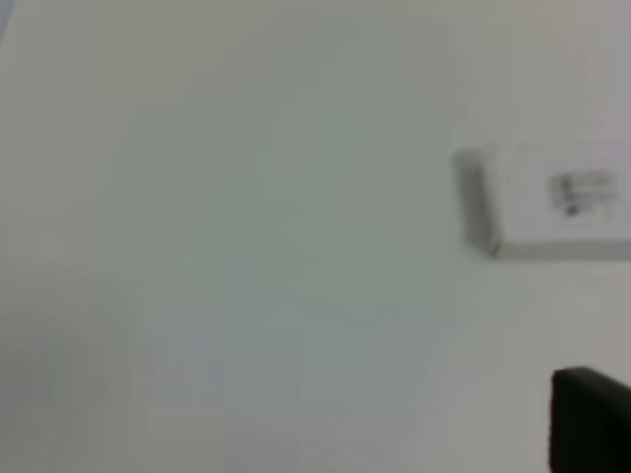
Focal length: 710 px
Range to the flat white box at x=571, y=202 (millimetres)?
450 millimetres
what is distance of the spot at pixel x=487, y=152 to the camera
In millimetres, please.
484 millimetres
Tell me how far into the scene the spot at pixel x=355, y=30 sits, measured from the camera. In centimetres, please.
56.4 centimetres
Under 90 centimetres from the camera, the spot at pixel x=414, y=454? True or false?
True
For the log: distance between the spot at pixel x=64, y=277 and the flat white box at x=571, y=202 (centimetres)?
32.7 centimetres
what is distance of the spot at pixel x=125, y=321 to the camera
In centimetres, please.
44.9 centimetres
